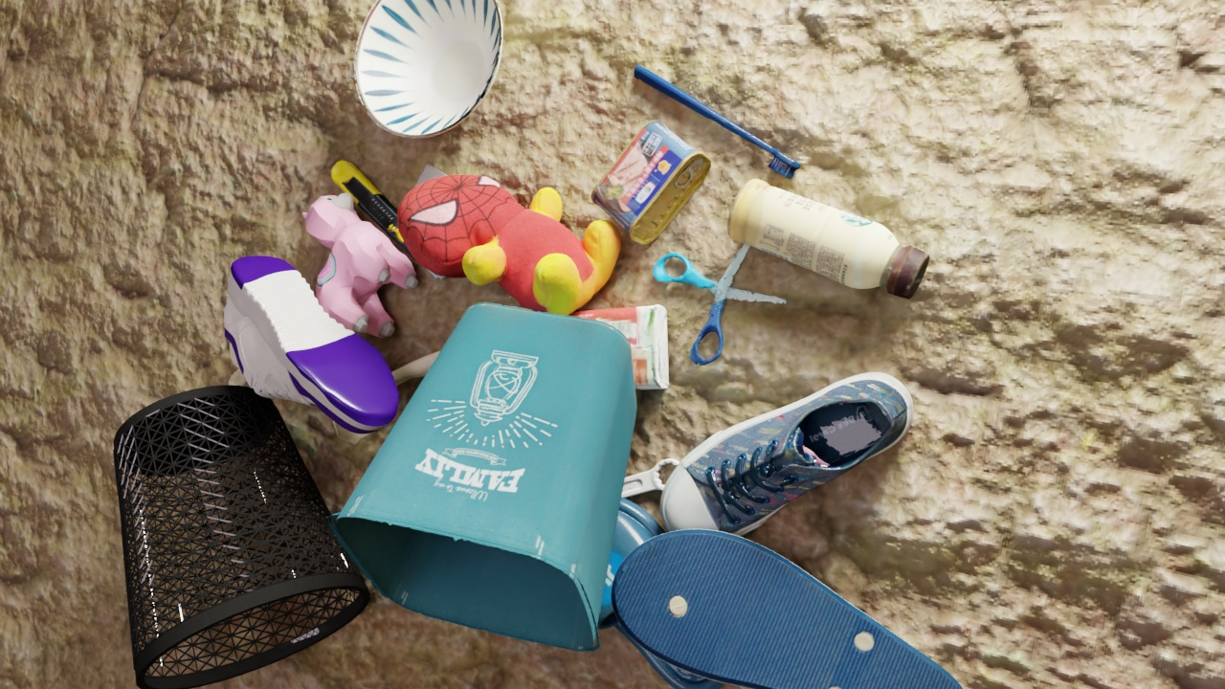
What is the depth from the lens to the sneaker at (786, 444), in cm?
72.0
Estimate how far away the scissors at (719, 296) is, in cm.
79.0
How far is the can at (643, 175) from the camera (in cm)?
80.2
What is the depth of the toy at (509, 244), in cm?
82.8
